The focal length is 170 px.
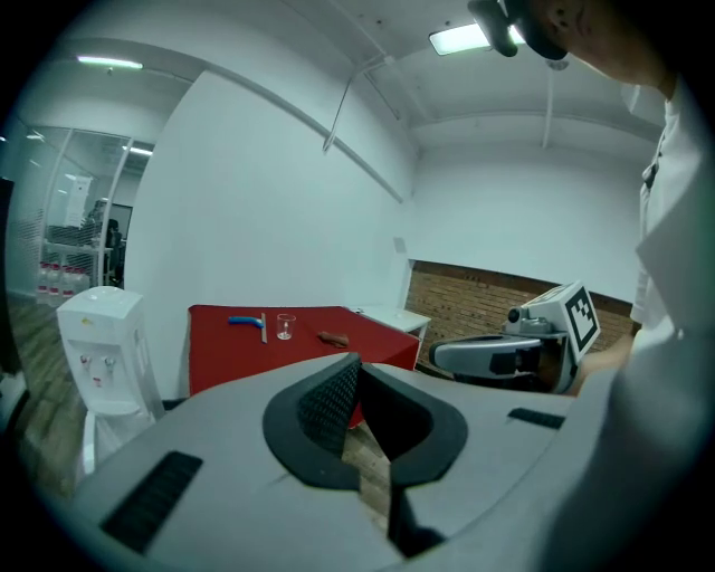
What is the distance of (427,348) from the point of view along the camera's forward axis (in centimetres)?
203.7

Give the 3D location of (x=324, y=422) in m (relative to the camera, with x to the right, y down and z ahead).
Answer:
(-0.017, 0.069, 0.068)

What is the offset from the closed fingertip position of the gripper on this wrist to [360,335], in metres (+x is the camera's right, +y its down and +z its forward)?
(0.004, 0.264, 0.862)

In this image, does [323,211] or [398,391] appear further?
[323,211]

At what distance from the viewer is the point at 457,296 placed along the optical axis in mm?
1878

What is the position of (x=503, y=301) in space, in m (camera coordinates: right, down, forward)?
(1.618, 0.212, 1.538)

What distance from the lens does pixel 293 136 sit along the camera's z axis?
92.6 centimetres

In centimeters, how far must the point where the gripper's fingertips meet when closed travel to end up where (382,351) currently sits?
77.8

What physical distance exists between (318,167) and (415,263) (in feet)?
5.577

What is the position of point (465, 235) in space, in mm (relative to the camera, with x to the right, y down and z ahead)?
(1252, -551, 1746)

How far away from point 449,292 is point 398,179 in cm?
154.0

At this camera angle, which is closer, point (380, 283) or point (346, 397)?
point (346, 397)

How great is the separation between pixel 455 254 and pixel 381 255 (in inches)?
34.52

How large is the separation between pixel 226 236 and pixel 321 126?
106.8 cm

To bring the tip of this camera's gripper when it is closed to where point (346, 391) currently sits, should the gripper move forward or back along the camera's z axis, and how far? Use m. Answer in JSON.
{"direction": "back", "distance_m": 0.023}

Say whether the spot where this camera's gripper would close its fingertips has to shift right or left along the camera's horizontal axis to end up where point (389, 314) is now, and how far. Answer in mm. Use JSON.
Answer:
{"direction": "right", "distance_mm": 304}

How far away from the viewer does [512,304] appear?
1472 millimetres

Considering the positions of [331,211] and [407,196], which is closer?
[331,211]

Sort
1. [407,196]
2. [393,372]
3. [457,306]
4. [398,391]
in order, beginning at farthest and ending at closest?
[407,196]
[457,306]
[393,372]
[398,391]

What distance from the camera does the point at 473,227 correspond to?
1691mm

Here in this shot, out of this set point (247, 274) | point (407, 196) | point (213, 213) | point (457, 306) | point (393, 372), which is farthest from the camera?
point (407, 196)

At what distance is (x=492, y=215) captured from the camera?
1.559m

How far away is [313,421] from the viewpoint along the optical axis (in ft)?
0.203

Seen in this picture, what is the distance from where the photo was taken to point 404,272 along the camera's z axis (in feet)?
7.283

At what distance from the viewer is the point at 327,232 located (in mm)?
1326

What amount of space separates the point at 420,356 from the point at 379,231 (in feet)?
5.543

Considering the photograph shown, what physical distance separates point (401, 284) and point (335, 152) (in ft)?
5.617
